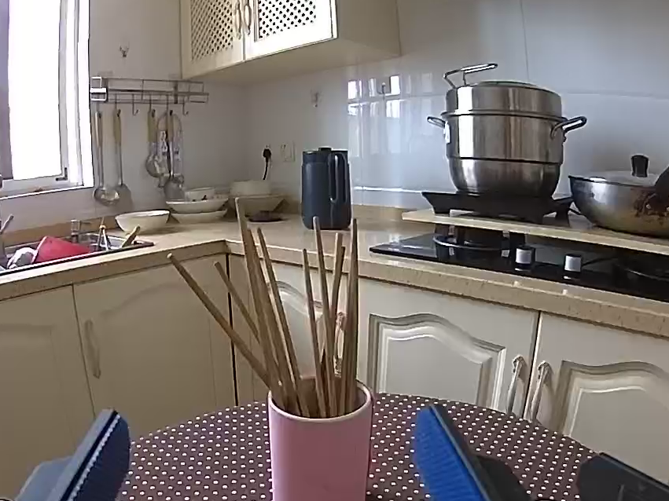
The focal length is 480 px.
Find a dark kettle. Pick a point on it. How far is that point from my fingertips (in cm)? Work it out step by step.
Where the fingertips would meet: pixel (268, 416), depth ≈ 13.1 cm
Dark kettle: pixel (327, 188), depth ≈ 133.7 cm
Forward = object depth − fingertip depth = 133.7 − 13.1 = 120.6 cm
Right of the fingertips ≈ 16.3 cm
Down from the fingertips ≈ -32.3 cm
Total distance = √(forward² + right² + down²) = √(120.6² + 16.3² + (-32.3)²) = 125.9 cm
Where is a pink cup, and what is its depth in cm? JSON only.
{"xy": [319, 457], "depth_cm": 34.8}
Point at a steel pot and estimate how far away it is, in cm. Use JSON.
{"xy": [502, 141], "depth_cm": 88.2}
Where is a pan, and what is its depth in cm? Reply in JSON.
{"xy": [644, 204], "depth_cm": 65.0}
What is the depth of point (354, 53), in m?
1.363
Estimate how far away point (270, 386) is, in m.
0.379
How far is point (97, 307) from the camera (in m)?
1.053
